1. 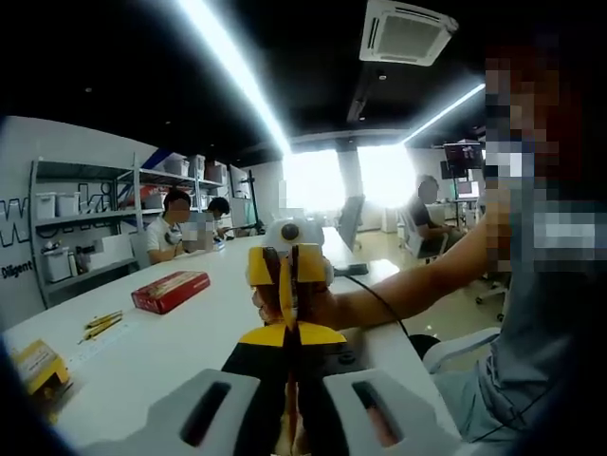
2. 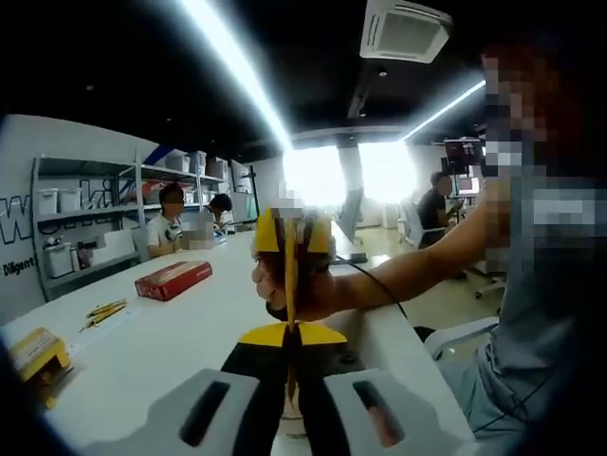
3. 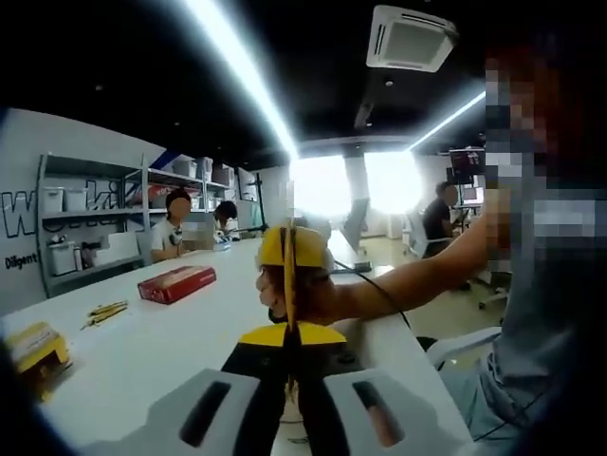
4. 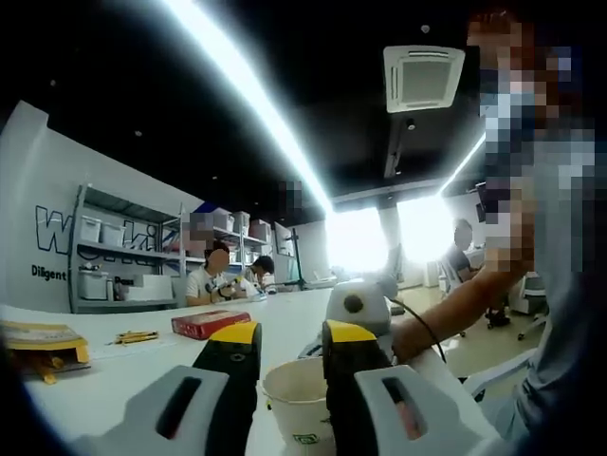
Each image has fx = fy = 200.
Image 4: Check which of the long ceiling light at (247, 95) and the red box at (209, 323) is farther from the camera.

long ceiling light

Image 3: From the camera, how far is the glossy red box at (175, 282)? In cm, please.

47.8

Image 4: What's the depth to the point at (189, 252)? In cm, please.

278.6

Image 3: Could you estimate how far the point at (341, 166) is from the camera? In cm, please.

478.5

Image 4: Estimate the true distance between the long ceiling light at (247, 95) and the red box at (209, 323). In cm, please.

212.1

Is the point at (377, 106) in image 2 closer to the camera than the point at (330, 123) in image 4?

nope

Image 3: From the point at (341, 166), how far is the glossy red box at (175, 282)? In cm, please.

486.1

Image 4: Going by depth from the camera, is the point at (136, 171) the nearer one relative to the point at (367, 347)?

nope

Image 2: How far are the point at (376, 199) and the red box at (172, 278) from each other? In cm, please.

488.0

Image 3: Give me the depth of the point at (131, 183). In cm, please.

204.2

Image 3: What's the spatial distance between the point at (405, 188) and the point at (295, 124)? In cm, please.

310.6

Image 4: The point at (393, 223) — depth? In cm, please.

465.0

